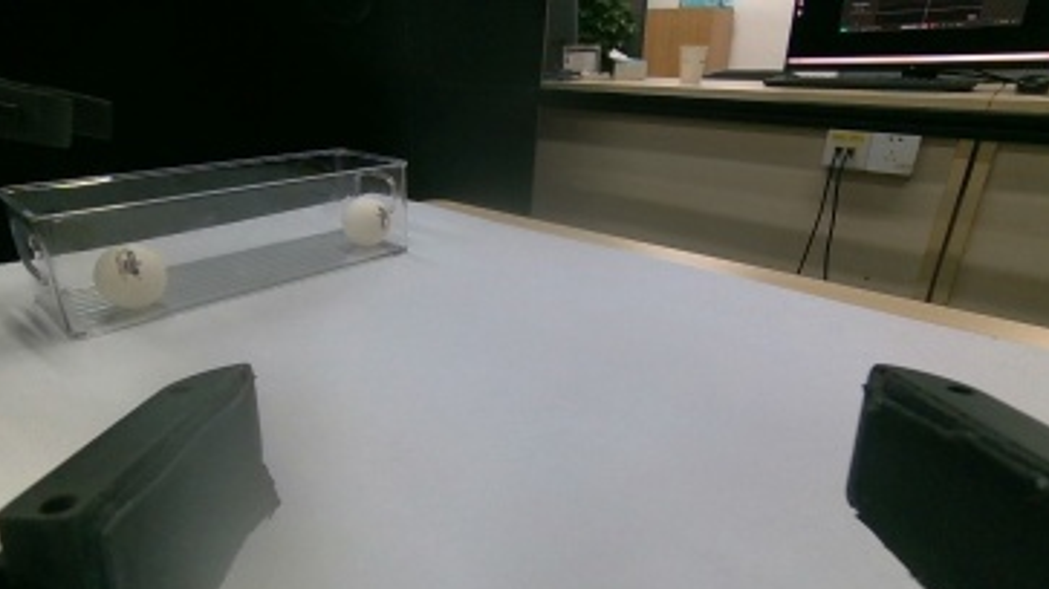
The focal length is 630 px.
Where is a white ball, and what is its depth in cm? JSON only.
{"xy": [128, 272], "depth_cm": 36.1}
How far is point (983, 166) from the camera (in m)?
1.181
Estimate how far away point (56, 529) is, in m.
0.053
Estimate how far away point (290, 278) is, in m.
0.443
